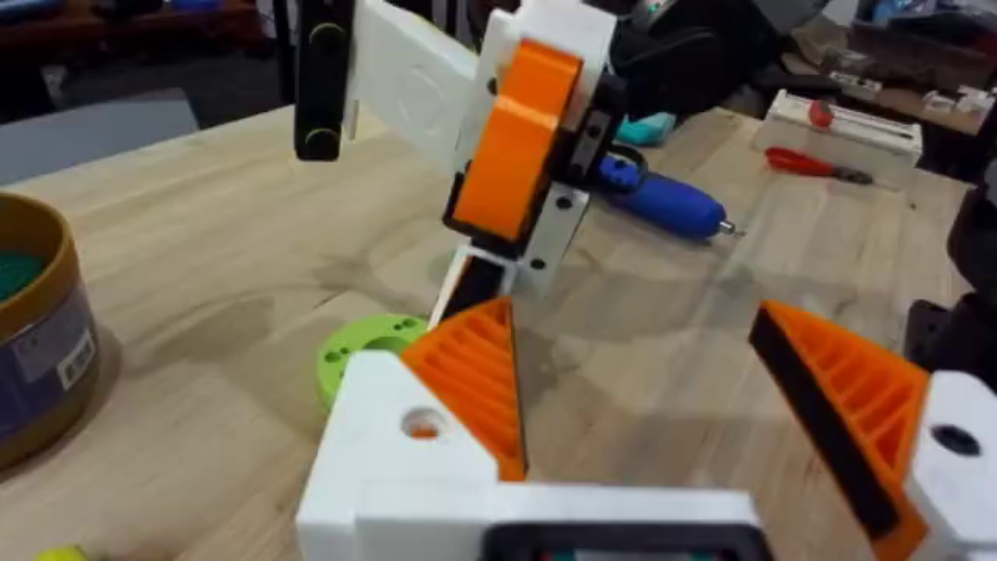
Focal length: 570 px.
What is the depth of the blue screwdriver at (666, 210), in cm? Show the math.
True size ≈ 4.5 cm
Opposite edges: (659, 226), (679, 183)
Size in the image = sqrt((679 - 659)^2 + (226 - 183)^2) = 47 px
Depth = focal length * true size / size in the image = 570 * 4.5 / 47 = 54.6 cm
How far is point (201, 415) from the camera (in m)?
0.328
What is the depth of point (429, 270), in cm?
45.8
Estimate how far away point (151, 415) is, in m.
0.323
